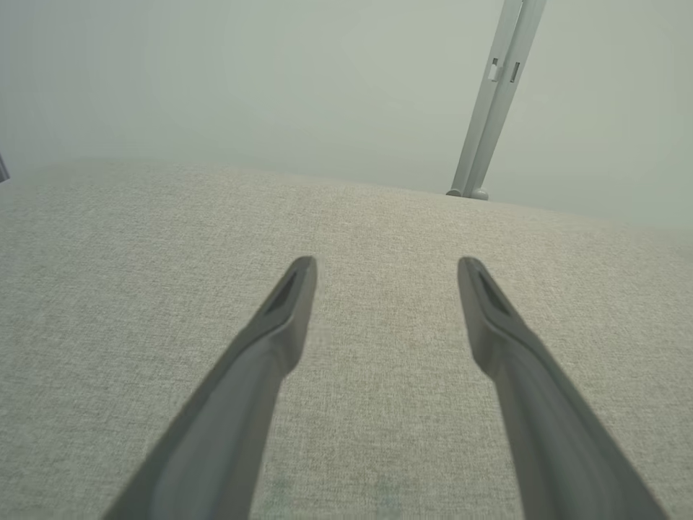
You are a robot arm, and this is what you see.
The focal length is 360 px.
Let me know the depth of the spot at (120, 215).
a: 0.616 m
b: 0.315 m
c: 1.205 m
Answer: b
What is the Euclidean distance between the spot at (76, 185) and the spot at (244, 178)?
a: 0.158 m
b: 0.287 m
Answer: a
For this image, is the camera closer to the spot at (50, 265) or not, when compared with the spot at (128, 21)?
a: No
b: Yes
Answer: b
